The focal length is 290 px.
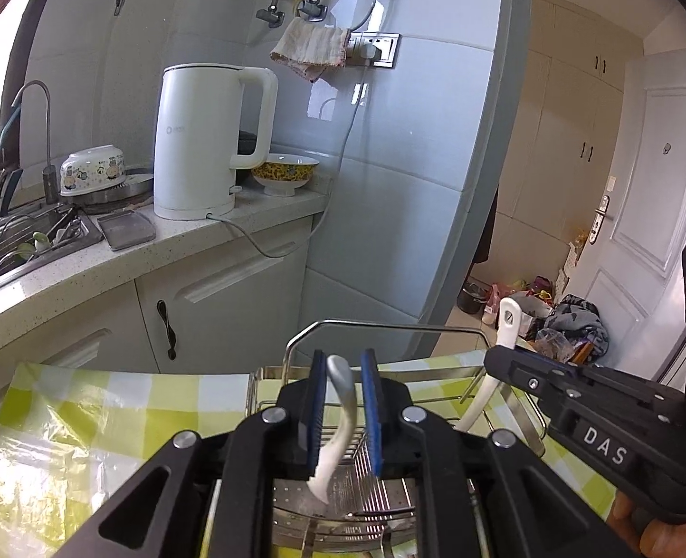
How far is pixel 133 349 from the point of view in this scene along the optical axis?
1.249 feet

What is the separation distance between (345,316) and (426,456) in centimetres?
71.2

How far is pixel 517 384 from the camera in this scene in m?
0.128

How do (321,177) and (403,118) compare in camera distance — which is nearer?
(403,118)

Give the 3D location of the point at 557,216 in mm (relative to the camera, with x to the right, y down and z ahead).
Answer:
(1651, -495, 1779)

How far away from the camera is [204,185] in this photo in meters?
0.404

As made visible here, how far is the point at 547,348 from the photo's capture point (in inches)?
40.45

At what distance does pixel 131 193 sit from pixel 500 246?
2354mm

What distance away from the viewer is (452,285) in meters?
0.805

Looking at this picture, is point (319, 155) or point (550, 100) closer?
point (319, 155)

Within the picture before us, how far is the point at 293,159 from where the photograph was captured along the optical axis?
61.2 centimetres

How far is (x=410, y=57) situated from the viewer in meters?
0.461

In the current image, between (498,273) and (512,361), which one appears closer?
(512,361)

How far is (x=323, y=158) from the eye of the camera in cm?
64.3

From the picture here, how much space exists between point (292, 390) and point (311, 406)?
1.3 centimetres

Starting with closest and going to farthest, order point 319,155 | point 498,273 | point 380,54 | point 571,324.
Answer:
point 380,54, point 319,155, point 571,324, point 498,273

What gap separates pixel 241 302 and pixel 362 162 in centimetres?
39.4

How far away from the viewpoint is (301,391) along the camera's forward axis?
0.309ft

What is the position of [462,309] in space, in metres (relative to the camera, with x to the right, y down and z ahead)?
(0.854, 0.213, 1.980)

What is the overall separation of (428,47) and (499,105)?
25.1 centimetres

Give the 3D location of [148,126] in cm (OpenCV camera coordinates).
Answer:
(-51.0, -40.6, 56.8)

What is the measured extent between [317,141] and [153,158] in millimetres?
454

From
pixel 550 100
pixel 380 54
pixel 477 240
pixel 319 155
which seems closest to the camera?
pixel 380 54
